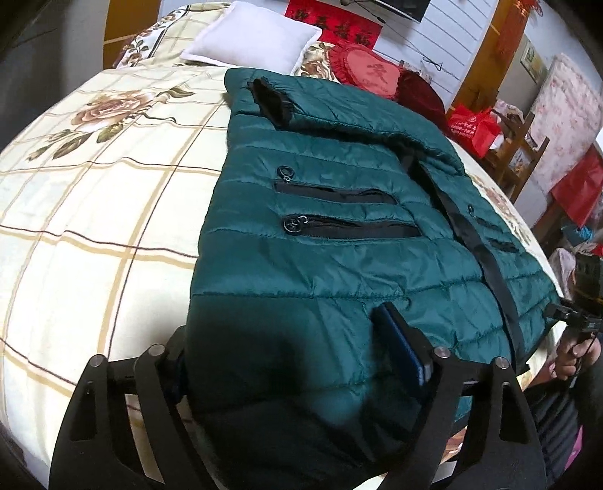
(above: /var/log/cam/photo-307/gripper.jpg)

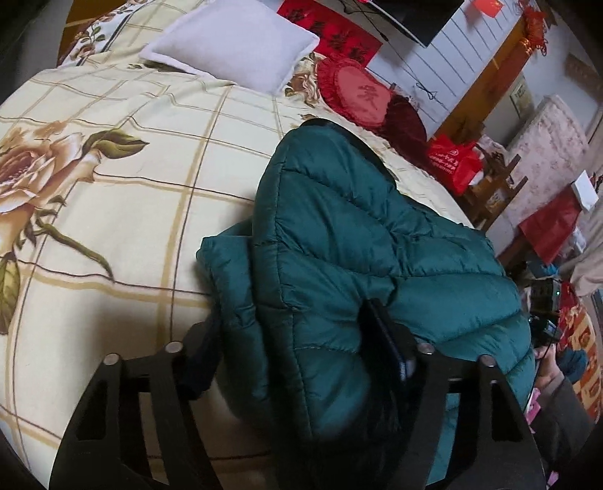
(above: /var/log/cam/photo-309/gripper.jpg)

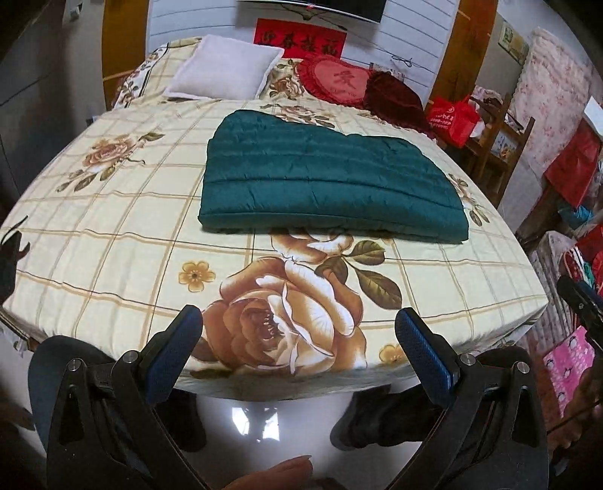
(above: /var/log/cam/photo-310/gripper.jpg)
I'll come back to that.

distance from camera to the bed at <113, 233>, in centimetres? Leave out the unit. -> 26.5
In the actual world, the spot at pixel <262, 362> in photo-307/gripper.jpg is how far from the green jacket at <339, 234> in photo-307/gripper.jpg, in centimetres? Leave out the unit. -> 9.1
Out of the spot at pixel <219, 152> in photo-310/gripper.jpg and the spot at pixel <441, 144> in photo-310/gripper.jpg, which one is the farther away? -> spot at pixel <441, 144> in photo-310/gripper.jpg
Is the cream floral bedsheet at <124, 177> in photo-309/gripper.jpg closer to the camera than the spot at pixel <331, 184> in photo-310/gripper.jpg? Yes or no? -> Yes
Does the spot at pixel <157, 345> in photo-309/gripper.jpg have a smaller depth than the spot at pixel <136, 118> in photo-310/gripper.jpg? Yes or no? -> Yes
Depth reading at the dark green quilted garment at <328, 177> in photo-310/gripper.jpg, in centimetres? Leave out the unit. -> 31.0
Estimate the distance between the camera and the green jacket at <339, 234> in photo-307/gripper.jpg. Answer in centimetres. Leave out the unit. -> 14.6
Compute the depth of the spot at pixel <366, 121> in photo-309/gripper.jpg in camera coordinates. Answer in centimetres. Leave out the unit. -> 88.6
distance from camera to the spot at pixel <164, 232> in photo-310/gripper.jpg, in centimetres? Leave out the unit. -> 28.7
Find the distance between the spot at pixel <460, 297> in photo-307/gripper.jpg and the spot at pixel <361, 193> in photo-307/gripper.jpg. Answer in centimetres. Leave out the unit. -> 11.4
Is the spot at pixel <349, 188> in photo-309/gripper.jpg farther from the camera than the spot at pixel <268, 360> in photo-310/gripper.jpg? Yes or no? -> No
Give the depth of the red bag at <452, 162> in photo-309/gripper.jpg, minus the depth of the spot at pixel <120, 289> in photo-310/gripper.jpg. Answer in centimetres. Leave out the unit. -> 87.3
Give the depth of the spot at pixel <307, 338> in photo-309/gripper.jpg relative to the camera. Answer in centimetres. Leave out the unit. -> 8.8
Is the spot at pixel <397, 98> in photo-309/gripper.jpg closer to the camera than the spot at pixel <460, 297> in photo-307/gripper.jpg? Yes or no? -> No
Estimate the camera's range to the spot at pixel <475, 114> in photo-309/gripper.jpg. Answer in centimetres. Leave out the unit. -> 103.1
